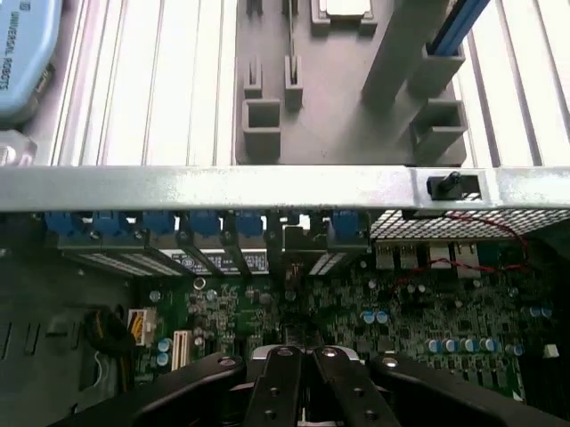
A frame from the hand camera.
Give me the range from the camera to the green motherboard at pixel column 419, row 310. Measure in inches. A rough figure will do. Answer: That's 10 inches.
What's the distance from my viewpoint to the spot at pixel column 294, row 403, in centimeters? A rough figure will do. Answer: About 8 centimeters.
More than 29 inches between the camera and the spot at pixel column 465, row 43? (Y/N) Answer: N
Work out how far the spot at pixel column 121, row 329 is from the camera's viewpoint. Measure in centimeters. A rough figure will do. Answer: It's 21 centimeters away.
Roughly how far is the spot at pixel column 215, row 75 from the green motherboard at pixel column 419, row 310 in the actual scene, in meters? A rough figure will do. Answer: It's about 0.28 meters.
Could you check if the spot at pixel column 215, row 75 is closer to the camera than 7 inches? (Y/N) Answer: N
